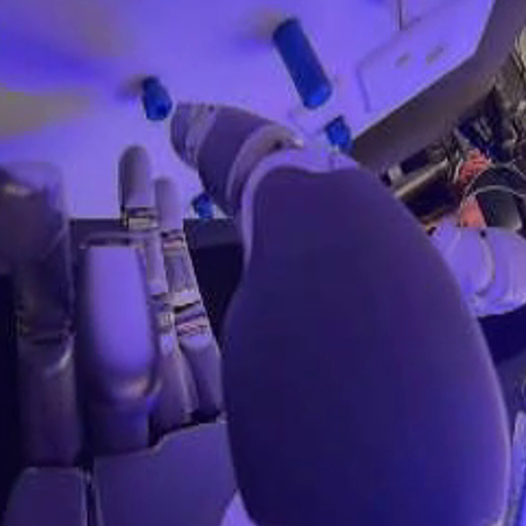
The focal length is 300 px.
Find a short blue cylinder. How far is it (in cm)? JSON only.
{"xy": [306, 73], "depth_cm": 13.1}
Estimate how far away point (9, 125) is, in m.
0.11
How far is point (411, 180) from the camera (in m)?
1.62
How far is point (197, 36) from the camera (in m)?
0.13
